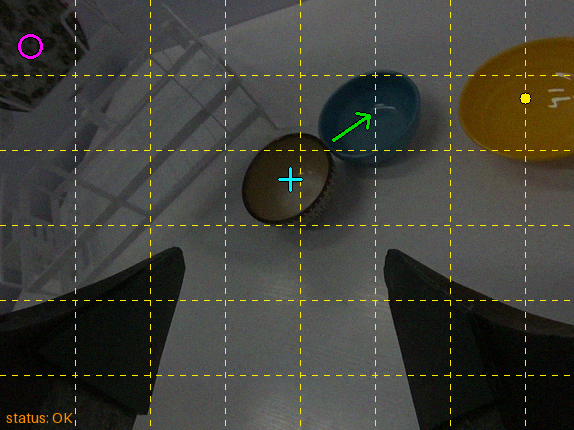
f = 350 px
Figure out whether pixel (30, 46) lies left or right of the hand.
left
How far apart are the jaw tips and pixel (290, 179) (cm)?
29.7cm
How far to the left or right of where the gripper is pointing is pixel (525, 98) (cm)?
22.6cm right
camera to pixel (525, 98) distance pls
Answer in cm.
33.5cm
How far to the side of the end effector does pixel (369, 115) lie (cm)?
9.6cm right
